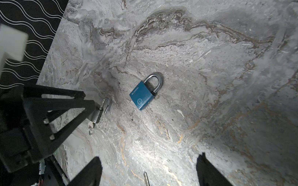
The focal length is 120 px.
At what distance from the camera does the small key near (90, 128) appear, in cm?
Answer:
27.1 cm.
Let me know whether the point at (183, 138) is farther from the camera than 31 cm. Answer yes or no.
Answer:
No.
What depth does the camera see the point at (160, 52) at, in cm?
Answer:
22.5 cm.
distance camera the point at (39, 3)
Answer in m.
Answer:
0.436 m.
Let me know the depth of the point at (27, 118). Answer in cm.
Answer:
13.4 cm.
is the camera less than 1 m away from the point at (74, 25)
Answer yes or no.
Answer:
Yes.
